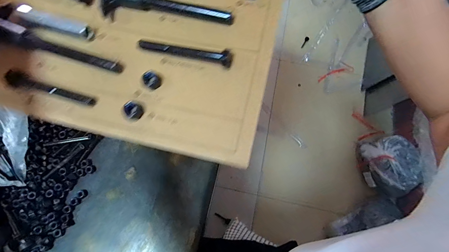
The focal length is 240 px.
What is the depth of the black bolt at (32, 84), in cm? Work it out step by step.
Endpoints: (4, 76), (95, 98)
True span ≈ 8.5 cm
Span in pixels = √((95 − 4)² + (98 − 76)²) = 94 px
Distance from the camera = focal length × true span ÷ span in pixels = 240 × 8.5 ÷ 94 = 21.7 cm
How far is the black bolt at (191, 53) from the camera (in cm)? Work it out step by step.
Endpoints: (139, 40), (232, 60)
True span ≈ 9.0 cm
Span in pixels = √((232 − 139)² + (60 − 40)²) = 95 px
Distance from the camera = focal length × true span ÷ span in pixels = 240 × 9.0 ÷ 95 = 22.7 cm
